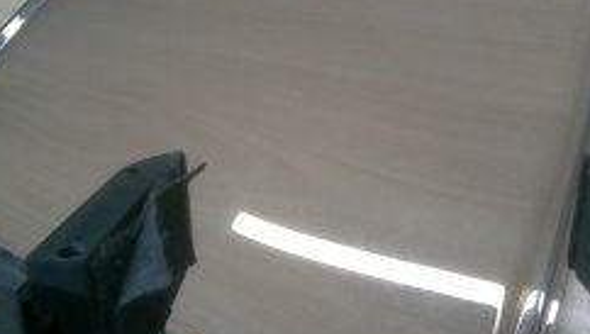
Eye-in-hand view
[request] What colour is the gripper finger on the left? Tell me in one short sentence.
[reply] It is dark, close to black.
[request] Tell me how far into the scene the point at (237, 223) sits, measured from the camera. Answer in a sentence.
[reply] By my estimate, the point at (237, 223) is 7.2 inches from the camera.
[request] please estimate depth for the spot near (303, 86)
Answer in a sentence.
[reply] From where the picture was taken, the spot near (303, 86) is about 8.1 inches away.
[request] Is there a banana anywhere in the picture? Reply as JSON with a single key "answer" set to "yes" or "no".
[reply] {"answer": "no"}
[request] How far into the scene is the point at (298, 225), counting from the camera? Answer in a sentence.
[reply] The point at (298, 225) lies at roughly 6.8 inches from the camera.
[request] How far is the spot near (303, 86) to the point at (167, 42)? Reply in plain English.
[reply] Straight-line distance, the spot near (303, 86) to the point at (167, 42): 3.4 inches.
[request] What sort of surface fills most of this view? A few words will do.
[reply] A light brown wood-grain surface
